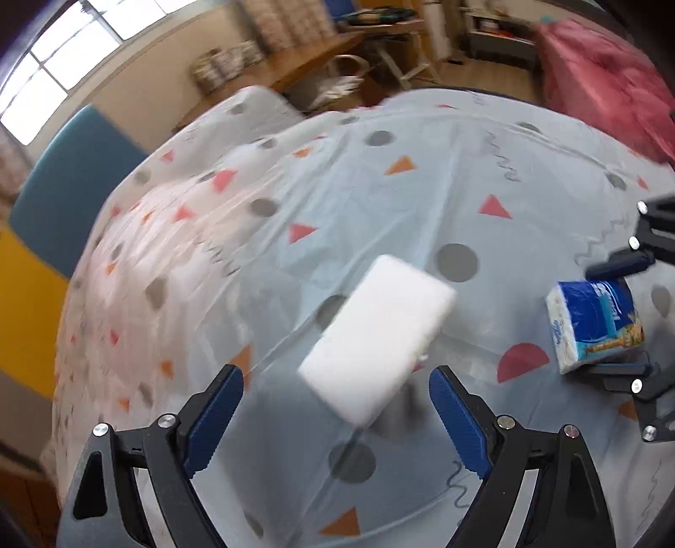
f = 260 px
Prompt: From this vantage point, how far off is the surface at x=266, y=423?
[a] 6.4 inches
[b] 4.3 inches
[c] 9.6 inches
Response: [a]

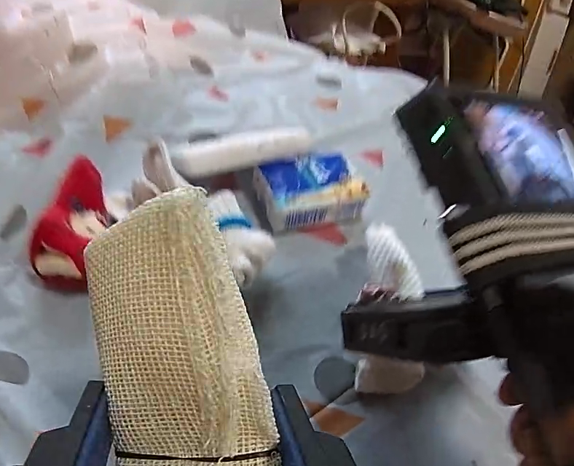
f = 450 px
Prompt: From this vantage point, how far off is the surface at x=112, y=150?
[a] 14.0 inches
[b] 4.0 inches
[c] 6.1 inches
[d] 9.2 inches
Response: [a]

